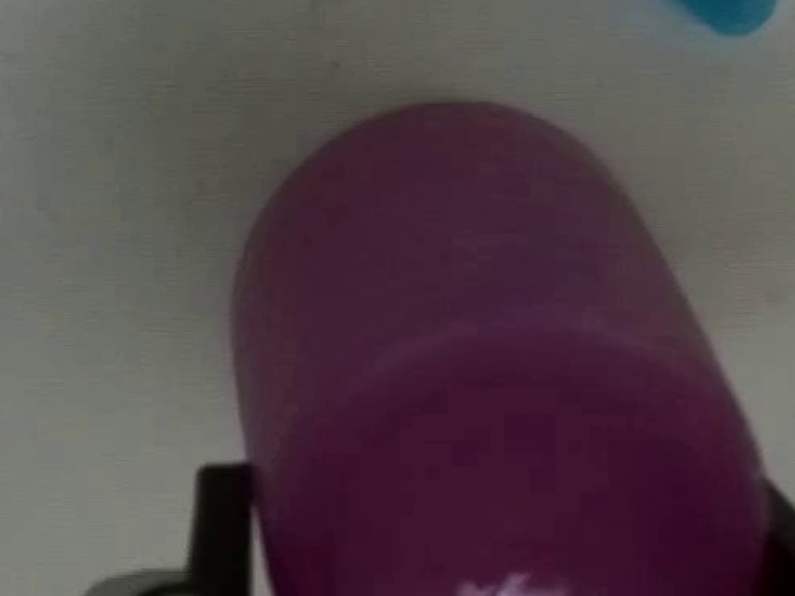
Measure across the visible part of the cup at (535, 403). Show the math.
True span ≈ 5.8 cm
Endpoints: (263, 530), (699, 327)
Apparent span = √((699 − 263)² + (530 − 327)²) = 481 px
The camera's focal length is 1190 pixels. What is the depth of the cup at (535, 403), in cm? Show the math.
Distance = focal length × true span ÷ apparent span = 1190 × 5.8 ÷ 481 = 14.3 cm
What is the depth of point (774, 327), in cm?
21.6
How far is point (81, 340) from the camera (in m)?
0.223
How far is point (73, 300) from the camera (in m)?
0.219
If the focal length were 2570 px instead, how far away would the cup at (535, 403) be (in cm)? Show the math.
Distance = focal length × true span ÷ apparent span = 2570 × 5.8 ÷ 481 = 31.0 cm
